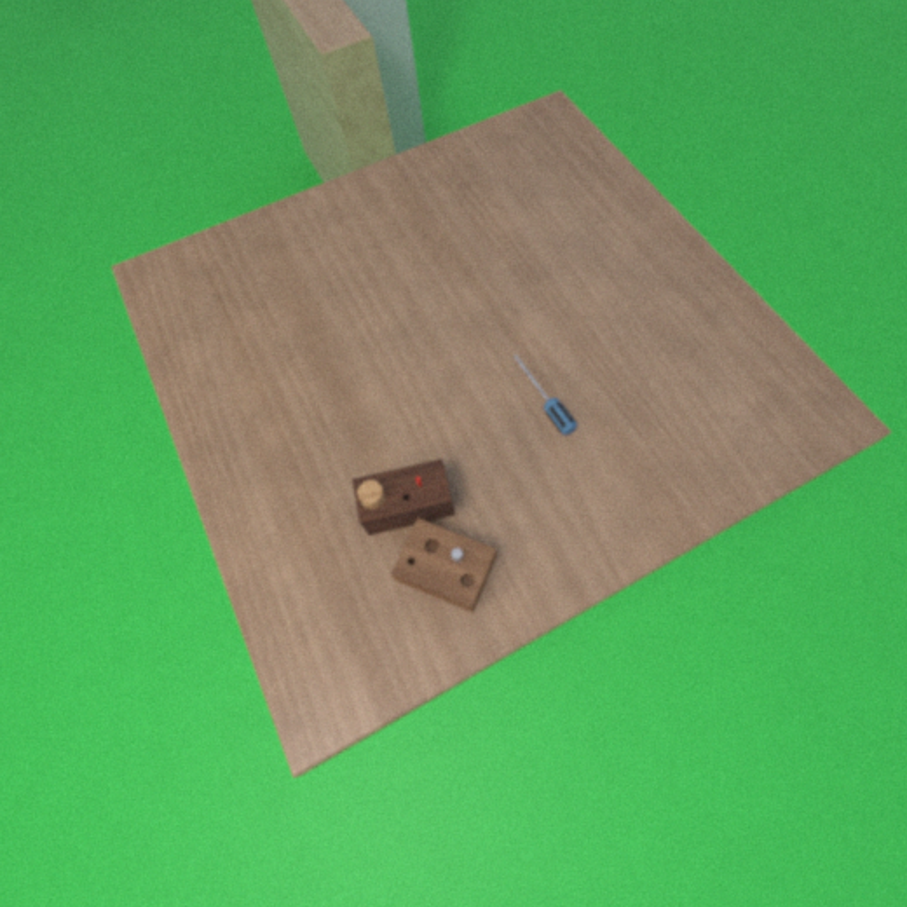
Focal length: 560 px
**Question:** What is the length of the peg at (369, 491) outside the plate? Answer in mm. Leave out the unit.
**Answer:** 16

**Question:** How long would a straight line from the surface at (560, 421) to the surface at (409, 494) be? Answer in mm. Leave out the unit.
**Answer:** 196

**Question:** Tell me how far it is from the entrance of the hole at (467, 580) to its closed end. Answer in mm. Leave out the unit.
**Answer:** 11

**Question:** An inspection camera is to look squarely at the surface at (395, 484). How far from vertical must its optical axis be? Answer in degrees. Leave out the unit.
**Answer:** 0

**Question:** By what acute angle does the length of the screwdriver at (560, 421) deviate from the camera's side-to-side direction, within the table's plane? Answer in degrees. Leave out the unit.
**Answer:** 61

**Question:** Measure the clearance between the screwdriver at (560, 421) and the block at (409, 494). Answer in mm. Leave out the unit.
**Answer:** 140

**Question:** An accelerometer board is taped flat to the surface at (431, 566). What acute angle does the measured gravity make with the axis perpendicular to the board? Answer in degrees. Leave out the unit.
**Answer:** 0

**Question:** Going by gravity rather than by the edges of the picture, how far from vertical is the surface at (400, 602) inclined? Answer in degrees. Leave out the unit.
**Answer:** 90

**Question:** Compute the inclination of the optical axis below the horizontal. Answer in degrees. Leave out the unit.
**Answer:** 63

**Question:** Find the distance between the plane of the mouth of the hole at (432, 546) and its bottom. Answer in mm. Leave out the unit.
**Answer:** 12

